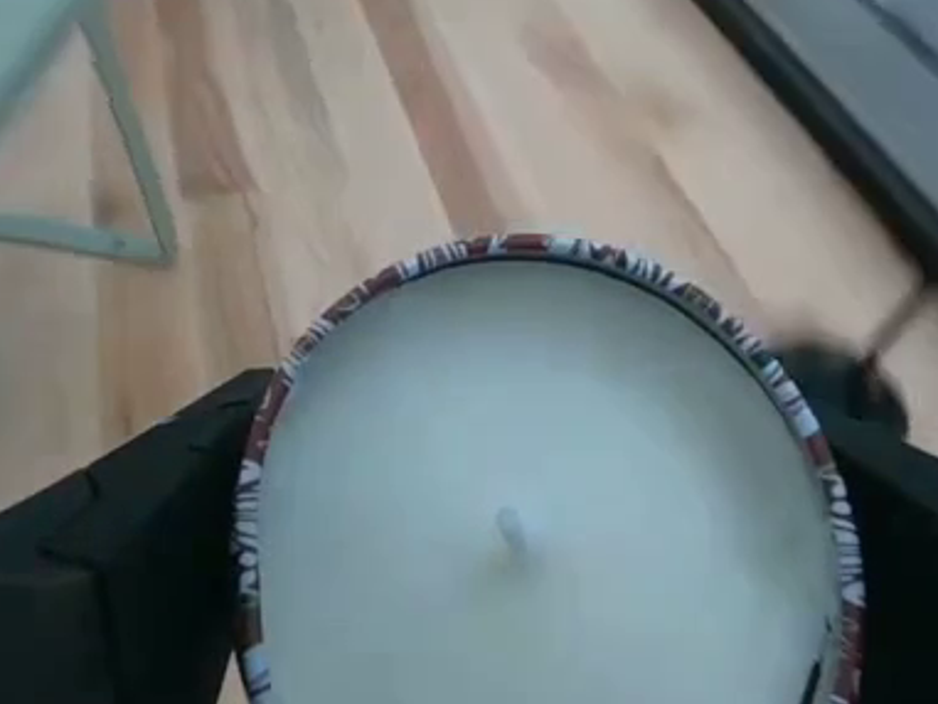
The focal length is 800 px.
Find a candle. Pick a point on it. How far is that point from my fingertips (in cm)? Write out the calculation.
Where the fingertips would meet: at (508, 406), depth ≈ 10.9 cm
Candle: at (540, 478), depth ≈ 9.0 cm
Ahead = object depth − fingertip depth = 9.0 − 10.9 = -1.9 cm
Right of the fingertips ≈ 0.2 cm
Down from the fingertips ≈ 0.5 cm
Straight-line distance = √(ahead² + right² + down²) = √((-1.9)² + 0.2² + 0.5²) = 2.0 cm
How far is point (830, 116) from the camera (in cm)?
45.5
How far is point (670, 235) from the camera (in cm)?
41.0
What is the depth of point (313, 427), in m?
0.089
